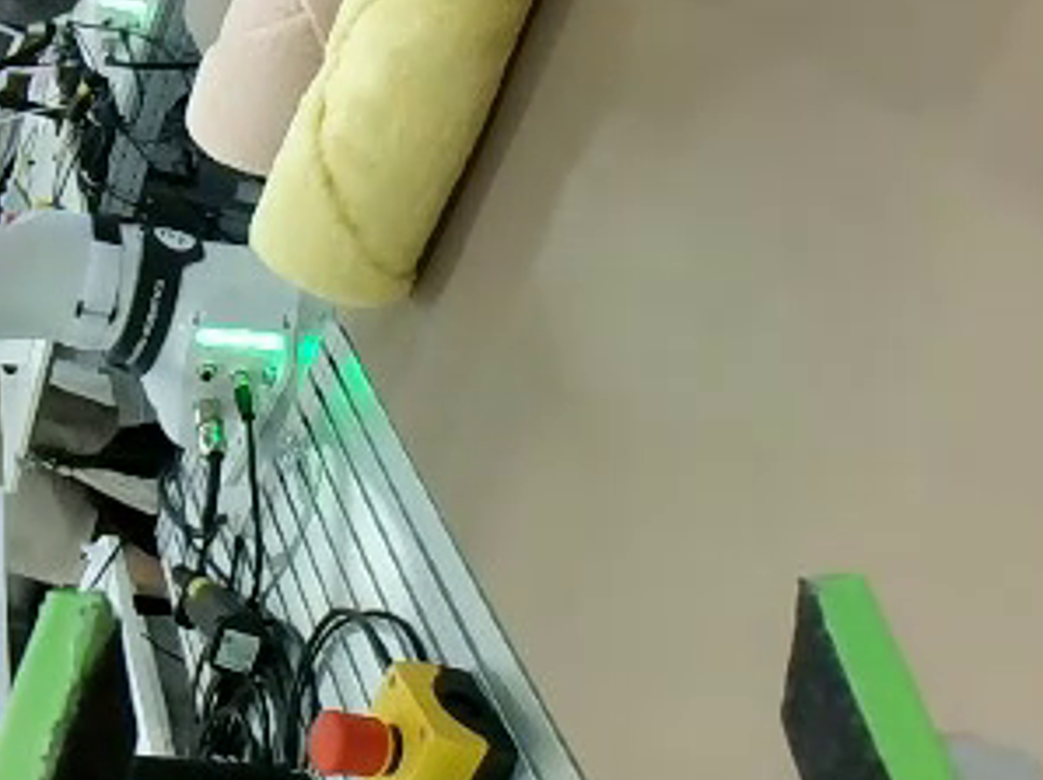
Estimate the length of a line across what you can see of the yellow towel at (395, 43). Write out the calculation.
Physical size ≈ 7.5 cm
Edge pixels: (339, 21), (498, 85)
Apparent size = √((498 - 339)² + (85 - 21)²) = 171 px
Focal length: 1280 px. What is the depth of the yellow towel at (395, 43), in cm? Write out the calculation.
Distance from the camera = focal length × physical size / apparent size = 1280 × 7.5 / 171 = 56.1 cm
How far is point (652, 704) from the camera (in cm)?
37.7
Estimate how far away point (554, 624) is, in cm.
43.3
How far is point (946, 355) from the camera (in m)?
0.309
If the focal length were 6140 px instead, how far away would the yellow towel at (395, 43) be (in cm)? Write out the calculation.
Distance from the camera = focal length × physical size / apparent size = 6140 × 7.5 / 171 = 269.3 cm
